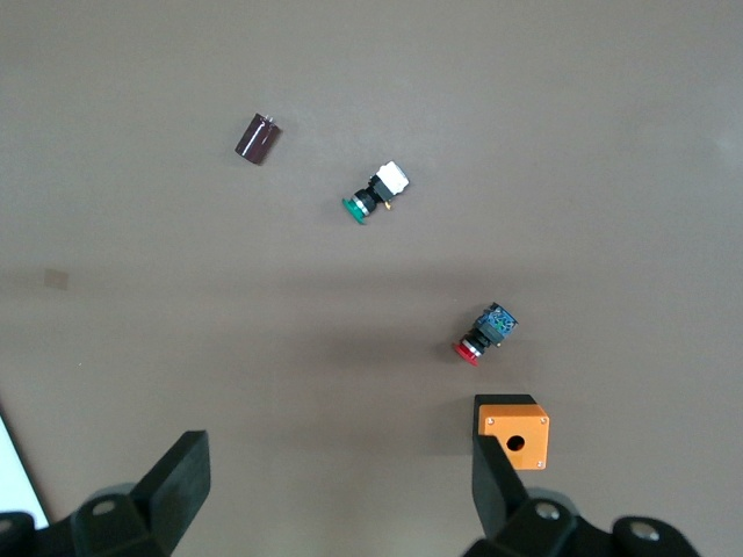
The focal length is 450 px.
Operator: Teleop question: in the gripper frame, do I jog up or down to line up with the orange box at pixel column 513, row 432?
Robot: down
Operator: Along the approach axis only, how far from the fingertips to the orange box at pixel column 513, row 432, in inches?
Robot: 14.0
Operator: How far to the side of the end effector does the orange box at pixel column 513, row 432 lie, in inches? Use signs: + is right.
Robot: 7.2
